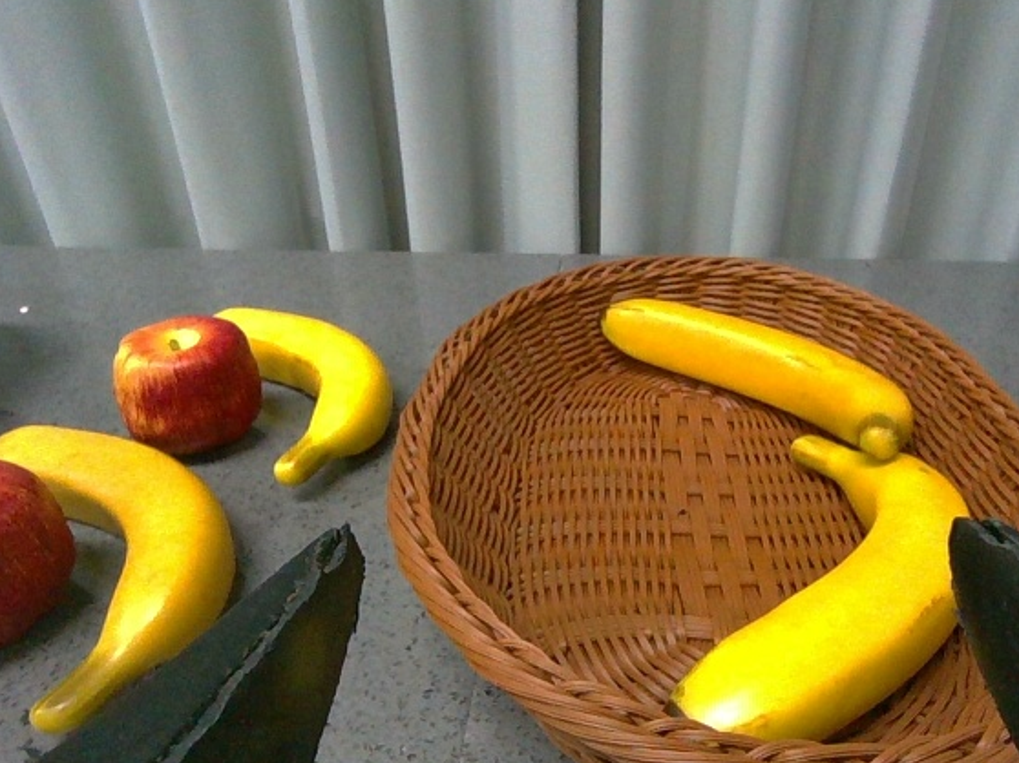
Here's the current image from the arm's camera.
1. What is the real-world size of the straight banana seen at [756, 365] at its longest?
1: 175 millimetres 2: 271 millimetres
1: 175 millimetres
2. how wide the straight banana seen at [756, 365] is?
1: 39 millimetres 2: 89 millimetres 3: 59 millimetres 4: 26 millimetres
1: 39 millimetres
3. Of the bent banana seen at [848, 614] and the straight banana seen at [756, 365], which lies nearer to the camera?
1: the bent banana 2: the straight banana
1: the bent banana
